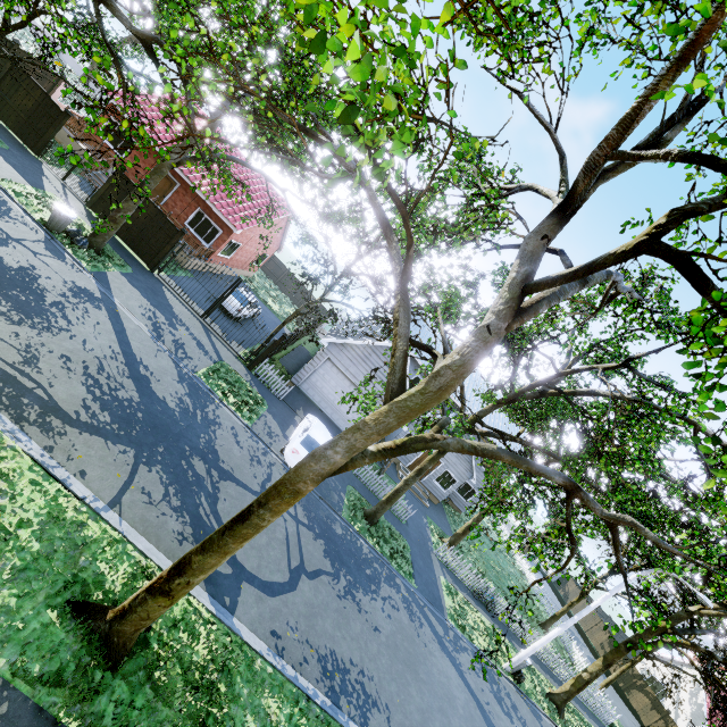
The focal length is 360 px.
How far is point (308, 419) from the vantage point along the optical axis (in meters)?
17.0

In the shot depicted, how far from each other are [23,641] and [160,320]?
39.2 ft

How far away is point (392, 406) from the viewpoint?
511cm

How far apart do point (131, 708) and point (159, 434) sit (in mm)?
6251

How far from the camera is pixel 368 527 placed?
53.6 feet

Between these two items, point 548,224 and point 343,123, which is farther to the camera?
point 548,224

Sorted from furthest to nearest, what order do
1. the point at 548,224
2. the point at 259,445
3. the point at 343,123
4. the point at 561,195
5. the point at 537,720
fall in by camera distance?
the point at 537,720, the point at 259,445, the point at 561,195, the point at 548,224, the point at 343,123

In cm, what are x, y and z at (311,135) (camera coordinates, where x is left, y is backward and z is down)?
(102, -714, -448)

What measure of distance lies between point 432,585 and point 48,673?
15.5 metres

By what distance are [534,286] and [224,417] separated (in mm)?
12008

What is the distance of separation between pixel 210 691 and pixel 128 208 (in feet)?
52.7

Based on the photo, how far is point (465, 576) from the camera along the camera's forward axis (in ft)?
69.4

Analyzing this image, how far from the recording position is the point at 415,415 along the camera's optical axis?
5.09 meters

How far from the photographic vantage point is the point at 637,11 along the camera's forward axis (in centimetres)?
502

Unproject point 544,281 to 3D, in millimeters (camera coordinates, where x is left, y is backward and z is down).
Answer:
(-2418, -4852, -1099)

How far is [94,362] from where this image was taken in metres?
10.5

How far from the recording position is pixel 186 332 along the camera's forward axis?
1608 centimetres

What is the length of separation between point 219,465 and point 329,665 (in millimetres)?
6233

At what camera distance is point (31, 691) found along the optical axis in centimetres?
493

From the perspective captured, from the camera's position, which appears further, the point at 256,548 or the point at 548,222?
the point at 256,548

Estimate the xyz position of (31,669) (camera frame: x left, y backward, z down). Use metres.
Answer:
(4.64, -5.08, 4.28)

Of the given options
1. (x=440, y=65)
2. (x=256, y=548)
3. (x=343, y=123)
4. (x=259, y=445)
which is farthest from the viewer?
(x=259, y=445)

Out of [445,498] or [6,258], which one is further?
[445,498]
